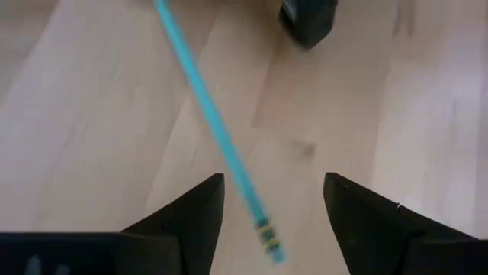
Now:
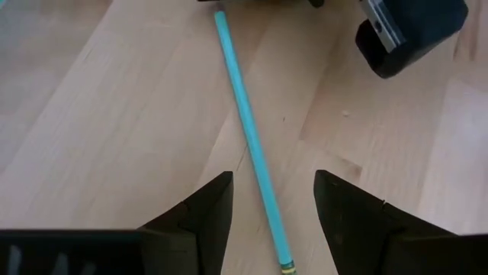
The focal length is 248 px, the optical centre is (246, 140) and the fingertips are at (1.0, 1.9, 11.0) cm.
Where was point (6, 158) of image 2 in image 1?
out of view
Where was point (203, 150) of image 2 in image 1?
[158, 147]
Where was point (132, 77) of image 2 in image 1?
[82, 80]
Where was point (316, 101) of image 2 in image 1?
[267, 86]
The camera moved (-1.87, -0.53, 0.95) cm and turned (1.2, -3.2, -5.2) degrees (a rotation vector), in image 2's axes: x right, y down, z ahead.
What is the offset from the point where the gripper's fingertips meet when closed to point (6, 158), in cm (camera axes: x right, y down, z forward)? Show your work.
Match in image 1: out of view, so can't triangulate
Depth by eye ≈ 12.3 cm
Right of the camera ≈ -12.1 cm
Down from the camera ≈ 0.9 cm
From the fingertips = (right, down, depth) − fingertips = (-12.1, 0.9, 12.3) − (1.0, 1.9, 11.0) = (-13.1, -1.0, 1.3) cm
Between the fingers? no
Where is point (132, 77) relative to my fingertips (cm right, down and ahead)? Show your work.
Match in image 1: (82, 80)
Lens distortion: small
With the camera's turn undone = (82, 80) rotated by (-1.2, 3.2, 5.2) degrees = (108, 74)
Disparity in x = 108 − 132 = -24 px
Pixels from centre = 108 − 246 = -138 px
Depth = (focal length × move right − pixels from centre × move ahead) ÷ disparity = (248 × (-1.87) − (-138) × 0.95) ÷ (-24) = (-463.76 − (-131.1)) ÷ (-24) = -332.66 ÷ (-24) = 13.9 cm
Right of the camera = (x − centre x) × depth ÷ focal length = (132 − 246) × 13.9 ÷ 248 = -6.4 cm
Down from the camera = (y − centre y) × depth ÷ focal length = (77 − 140) × 13.9 ÷ 248 = -3.5 cm
From the fingertips = (right, down, depth) − fingertips = (-6.4, -3.5, 13.9) − (1.0, 1.9, 11.0) = (-7.4, -5.4, 2.9) cm
Between the fingers? no
